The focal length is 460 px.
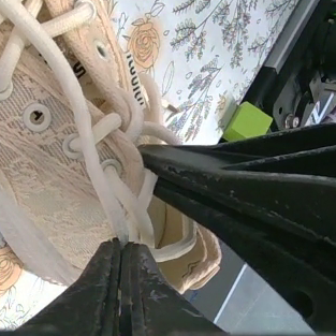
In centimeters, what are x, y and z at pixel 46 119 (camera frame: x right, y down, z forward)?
(-4.0, -1.6, 14.9)

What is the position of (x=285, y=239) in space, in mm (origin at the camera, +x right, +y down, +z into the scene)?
(33, 21, 135)

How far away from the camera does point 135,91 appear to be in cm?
17.4

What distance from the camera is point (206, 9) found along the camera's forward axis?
0.30m

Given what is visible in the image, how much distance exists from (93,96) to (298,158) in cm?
7.2

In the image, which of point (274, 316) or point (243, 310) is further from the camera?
point (274, 316)

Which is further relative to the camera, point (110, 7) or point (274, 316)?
point (274, 316)

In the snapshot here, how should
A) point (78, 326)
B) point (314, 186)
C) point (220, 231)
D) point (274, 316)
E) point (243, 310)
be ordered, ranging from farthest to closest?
point (274, 316) > point (243, 310) > point (220, 231) > point (314, 186) > point (78, 326)

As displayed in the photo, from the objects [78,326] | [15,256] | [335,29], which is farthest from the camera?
[335,29]

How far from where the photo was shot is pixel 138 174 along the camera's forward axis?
0.16 meters

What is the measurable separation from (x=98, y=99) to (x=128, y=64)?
27 millimetres

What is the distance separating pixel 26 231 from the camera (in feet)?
0.60

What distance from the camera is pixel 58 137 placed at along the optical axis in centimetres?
15.1

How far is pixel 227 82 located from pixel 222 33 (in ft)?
0.12

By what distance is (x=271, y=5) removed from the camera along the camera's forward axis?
365 mm

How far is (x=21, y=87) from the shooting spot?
143 millimetres

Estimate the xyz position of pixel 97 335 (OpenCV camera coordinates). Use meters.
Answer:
(-0.012, 0.027, 0.073)

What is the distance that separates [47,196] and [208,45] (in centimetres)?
19.5

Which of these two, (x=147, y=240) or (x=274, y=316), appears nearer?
(x=147, y=240)

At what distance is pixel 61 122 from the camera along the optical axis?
0.493 feet

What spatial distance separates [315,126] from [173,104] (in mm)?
139

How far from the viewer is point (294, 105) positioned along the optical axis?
41.9 cm

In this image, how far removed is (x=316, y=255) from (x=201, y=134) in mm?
216
